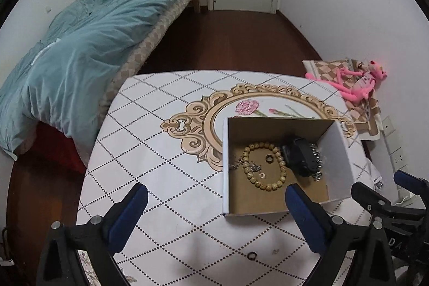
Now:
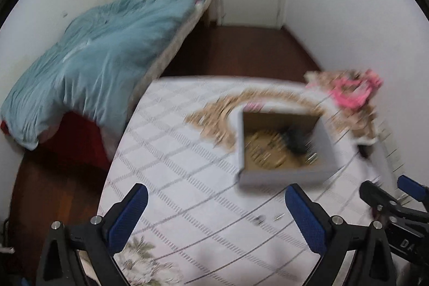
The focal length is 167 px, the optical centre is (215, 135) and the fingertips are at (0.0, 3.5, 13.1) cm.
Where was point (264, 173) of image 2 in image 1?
[259, 201]
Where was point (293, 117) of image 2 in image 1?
[297, 121]
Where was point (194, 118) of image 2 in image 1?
[174, 123]
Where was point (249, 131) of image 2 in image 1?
[240, 141]
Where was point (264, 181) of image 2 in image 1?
[259, 213]
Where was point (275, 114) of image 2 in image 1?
[274, 118]
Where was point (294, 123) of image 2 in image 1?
[297, 130]
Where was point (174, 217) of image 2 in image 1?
[154, 250]
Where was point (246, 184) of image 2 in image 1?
[237, 214]
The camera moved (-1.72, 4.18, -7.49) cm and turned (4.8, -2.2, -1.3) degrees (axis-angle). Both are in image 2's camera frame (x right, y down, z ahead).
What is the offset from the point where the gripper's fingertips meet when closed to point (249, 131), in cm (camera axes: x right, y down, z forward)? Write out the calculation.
Same point in image 1: (240, 141)
Lens distortion: small
Corrected for the turn = (240, 141) rotated by (-4.8, 2.2, 1.3) degrees = (246, 156)
Shift in y = 156 - 131 = 25 px
Pixels from centre = 156 - 135 = 21 px
Depth = (focal length · move down - pixels from centre · move ahead) / shift = (167 · 4.18 - 21 · (-7.49)) / 25 = (698.06 - (-157.29)) / 25 = 855.35 / 25 = 34.2 cm
Right of the camera ≈ 7.0 cm
Down from the camera ≈ -1.0 cm
From the fingertips = (right, down, depth) - fingertips = (7.0, -1.0, 34.2) - (0.0, 3.5, 13.1) = (7.0, -4.5, 21.1) cm
Between the fingers? no
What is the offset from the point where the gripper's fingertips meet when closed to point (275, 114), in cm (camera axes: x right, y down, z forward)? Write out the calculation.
Same point in image 1: (274, 118)
Lens distortion: too large to triangulate
Depth ≈ 29.6 cm
Right of the camera ≈ 11.2 cm
Down from the camera ≈ -4.1 cm
From the fingertips = (right, down, depth) - fingertips = (11.2, -4.1, 29.6) - (0.0, 3.5, 13.1) = (11.2, -7.6, 16.5) cm
Between the fingers? no
